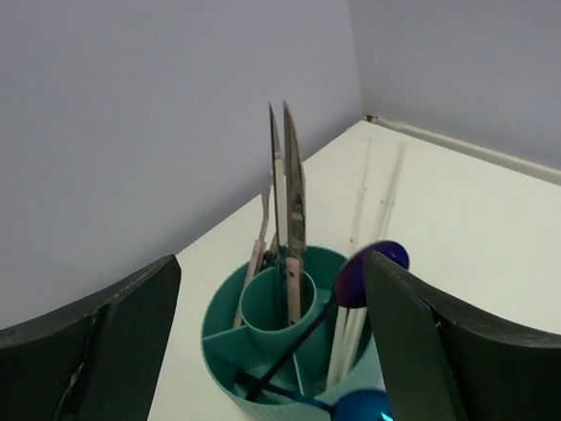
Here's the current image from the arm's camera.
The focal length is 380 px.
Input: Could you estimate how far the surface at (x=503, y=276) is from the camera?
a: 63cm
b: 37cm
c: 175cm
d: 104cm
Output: b
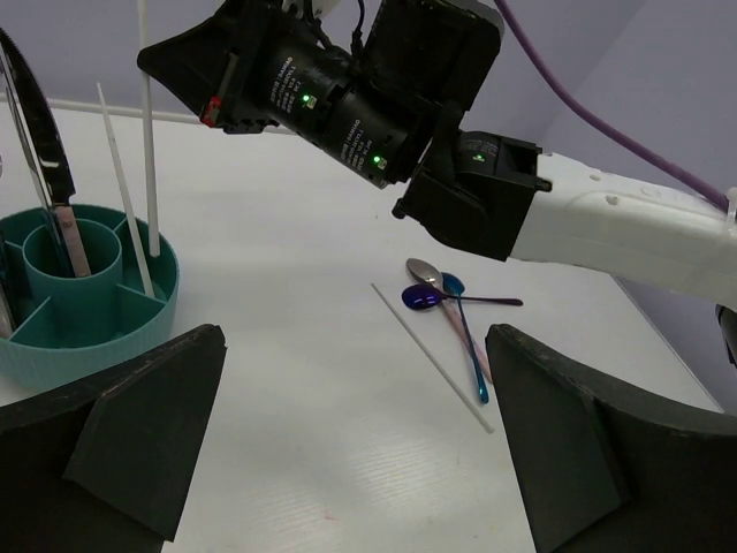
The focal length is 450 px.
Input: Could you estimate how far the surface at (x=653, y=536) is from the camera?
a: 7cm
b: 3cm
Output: a
